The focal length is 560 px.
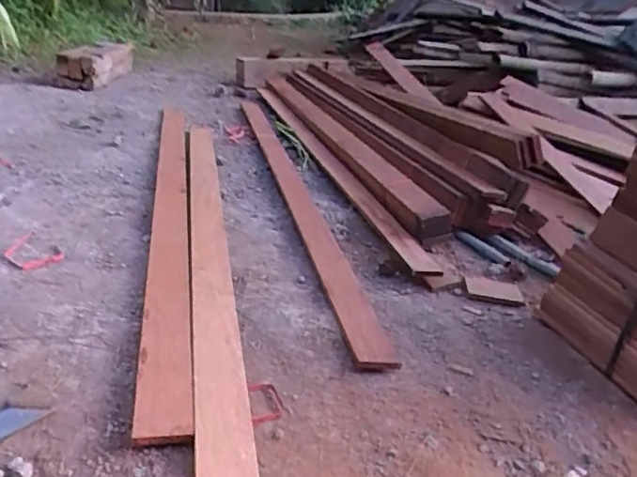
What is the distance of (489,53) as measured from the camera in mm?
2383

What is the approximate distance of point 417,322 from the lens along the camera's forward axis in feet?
3.021

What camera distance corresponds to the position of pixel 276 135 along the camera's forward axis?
1780 millimetres

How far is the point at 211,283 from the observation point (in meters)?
0.920

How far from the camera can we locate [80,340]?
30.55 inches

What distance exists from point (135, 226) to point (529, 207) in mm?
826

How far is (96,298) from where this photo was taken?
87.8 centimetres

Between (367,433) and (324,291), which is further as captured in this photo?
(324,291)

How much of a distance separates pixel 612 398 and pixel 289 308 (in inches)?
19.07

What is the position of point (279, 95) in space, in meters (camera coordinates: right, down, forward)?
(-0.162, -0.595, 2.335)

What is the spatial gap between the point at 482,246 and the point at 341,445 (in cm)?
67.4

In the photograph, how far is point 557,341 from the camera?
35.94 inches

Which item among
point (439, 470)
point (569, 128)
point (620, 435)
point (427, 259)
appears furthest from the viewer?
point (569, 128)

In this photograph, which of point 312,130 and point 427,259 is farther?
point 312,130

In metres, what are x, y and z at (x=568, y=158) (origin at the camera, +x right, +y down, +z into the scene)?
(0.730, -0.234, 1.638)

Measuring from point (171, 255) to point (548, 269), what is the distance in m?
0.740

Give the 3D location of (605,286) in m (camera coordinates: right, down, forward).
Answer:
(0.436, 0.073, 0.854)

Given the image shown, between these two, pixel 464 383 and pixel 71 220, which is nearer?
pixel 464 383

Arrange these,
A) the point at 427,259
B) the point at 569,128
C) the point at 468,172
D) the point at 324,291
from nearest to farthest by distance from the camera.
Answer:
the point at 324,291
the point at 427,259
the point at 468,172
the point at 569,128

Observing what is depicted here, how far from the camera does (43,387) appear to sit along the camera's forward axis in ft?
2.245

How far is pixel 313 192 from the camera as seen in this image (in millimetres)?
1395

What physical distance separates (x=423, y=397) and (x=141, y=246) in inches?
23.33

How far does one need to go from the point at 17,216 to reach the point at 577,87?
1.849 meters
